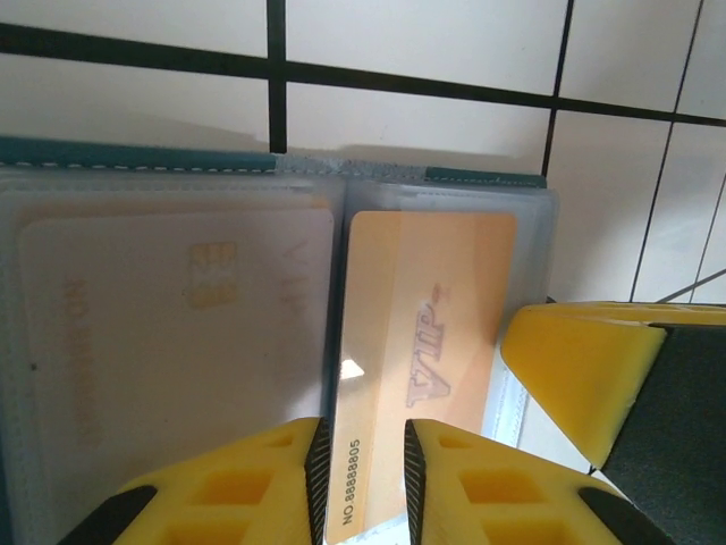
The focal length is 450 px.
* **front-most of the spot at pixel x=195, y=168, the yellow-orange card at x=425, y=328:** The spot at pixel x=195, y=168.
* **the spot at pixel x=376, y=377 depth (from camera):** 106 millimeters.
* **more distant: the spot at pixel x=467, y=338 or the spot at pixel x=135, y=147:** The spot at pixel x=467, y=338.
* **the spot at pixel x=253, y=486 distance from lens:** 71 millimeters.
